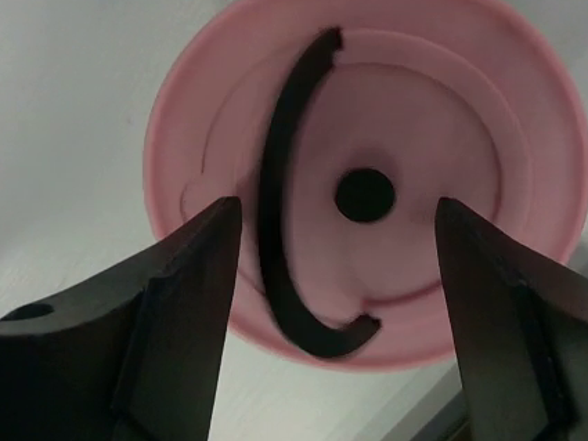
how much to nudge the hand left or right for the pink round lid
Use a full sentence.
The TCP must translate sideways to align with the pink round lid, by 1.1 inches to the right.

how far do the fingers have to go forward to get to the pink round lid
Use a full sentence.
The approach-axis offset between the TCP and the pink round lid is 0.6 inches.

